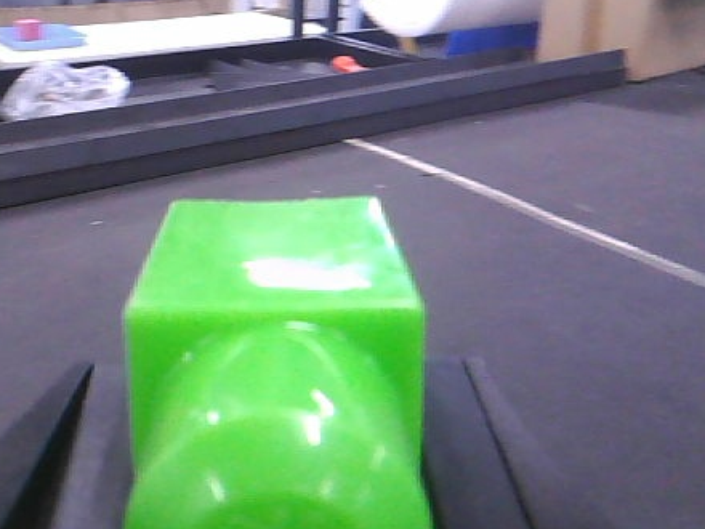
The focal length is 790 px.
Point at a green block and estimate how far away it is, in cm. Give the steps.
Position in the image: (276, 311)
Endpoints: (132, 403), (422, 403)
Span in the image = 422 - 132 = 290 px
Real span ≈ 3.5 cm
Distance = focal length × real span / span in the image = 790 × 3.5 / 290 = 9.5 cm
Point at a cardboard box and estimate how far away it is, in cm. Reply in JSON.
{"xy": [668, 15], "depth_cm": 170.6}
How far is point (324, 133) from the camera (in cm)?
136.1
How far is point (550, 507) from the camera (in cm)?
8.7
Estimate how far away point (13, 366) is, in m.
0.72
